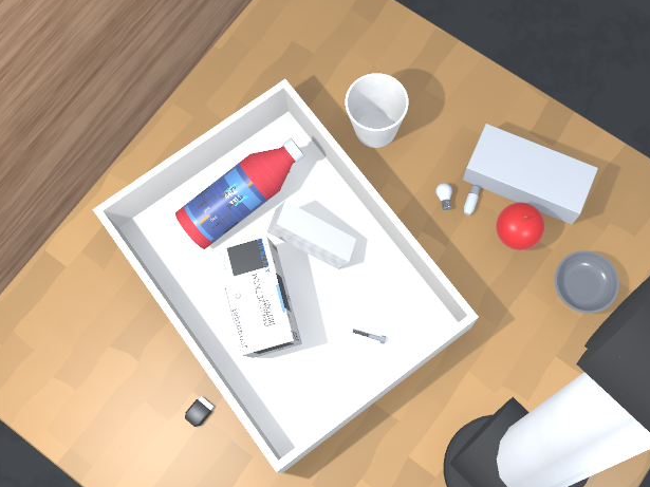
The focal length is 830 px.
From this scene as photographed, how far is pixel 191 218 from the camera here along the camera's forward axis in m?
1.057

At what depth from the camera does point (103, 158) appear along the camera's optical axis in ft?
4.324

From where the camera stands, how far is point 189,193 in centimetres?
113.4

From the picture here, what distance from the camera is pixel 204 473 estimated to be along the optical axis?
1034 mm

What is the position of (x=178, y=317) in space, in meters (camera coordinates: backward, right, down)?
(-1.021, -0.179, 0.090)

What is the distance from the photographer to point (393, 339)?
106.6cm

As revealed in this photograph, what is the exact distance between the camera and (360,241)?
43.47 inches

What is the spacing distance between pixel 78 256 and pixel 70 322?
90 mm

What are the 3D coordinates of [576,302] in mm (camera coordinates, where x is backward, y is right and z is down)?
(-1066, 326, 77)

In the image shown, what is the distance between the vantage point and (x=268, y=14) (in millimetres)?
1209

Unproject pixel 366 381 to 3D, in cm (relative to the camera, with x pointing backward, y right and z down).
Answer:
(-105.3, 5.2, 17.6)

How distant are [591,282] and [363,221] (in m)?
0.309

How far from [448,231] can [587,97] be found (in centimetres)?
112.5

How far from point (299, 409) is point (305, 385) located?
3.1 cm

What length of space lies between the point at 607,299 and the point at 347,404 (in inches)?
14.16

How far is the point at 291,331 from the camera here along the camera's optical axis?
0.992 metres

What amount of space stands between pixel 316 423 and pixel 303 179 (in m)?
0.326

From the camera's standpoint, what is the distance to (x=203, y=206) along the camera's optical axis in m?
1.056
